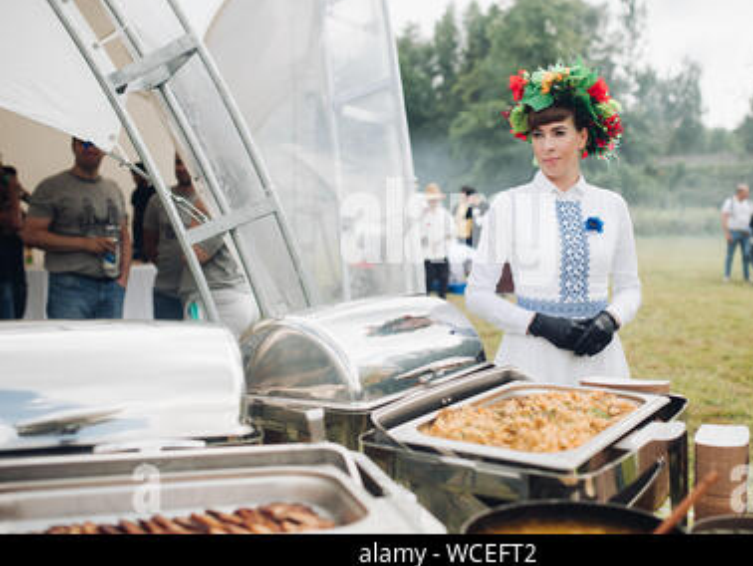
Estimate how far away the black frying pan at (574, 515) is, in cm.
88.3
